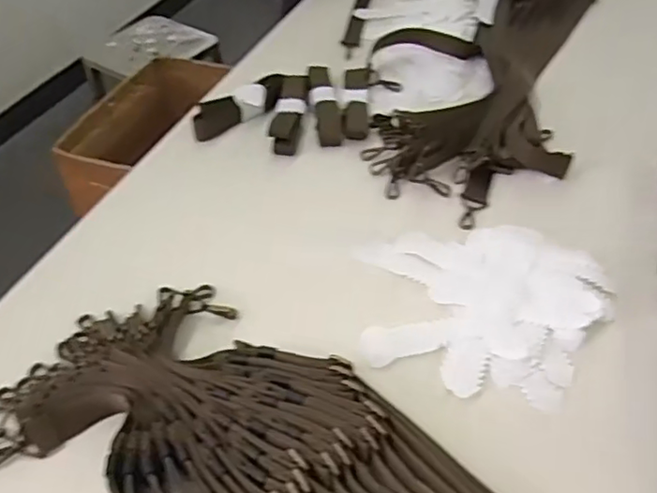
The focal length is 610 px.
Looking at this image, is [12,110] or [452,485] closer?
[452,485]

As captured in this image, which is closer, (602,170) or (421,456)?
(421,456)

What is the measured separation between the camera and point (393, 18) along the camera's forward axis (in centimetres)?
126.6

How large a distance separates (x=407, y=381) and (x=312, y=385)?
10.8cm

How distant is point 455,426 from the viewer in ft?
2.085

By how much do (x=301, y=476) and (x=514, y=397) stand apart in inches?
9.54

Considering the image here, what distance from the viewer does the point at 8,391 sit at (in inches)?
26.04

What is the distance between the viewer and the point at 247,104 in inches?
39.46

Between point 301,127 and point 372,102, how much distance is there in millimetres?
135

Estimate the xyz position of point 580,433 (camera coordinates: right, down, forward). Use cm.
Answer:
(25.3, 18.7, 61.6)

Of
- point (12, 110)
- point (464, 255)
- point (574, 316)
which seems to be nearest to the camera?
point (574, 316)

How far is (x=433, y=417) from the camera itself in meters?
0.641

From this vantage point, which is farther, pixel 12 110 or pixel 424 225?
pixel 12 110

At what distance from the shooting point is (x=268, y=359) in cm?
64.7

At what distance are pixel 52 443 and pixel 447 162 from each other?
2.035 ft

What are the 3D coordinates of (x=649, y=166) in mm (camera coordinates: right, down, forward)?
(455, -113, 870)

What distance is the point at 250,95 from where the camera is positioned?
100.5 centimetres

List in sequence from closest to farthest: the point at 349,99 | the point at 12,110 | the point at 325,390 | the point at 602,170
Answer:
the point at 325,390 → the point at 602,170 → the point at 349,99 → the point at 12,110

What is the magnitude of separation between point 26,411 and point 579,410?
0.564 metres

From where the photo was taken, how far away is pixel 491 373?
2.178 ft

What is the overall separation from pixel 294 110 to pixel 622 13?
732 mm

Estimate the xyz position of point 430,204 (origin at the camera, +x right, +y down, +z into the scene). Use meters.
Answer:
(0.143, -0.059, 0.862)

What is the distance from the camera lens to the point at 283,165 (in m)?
0.938
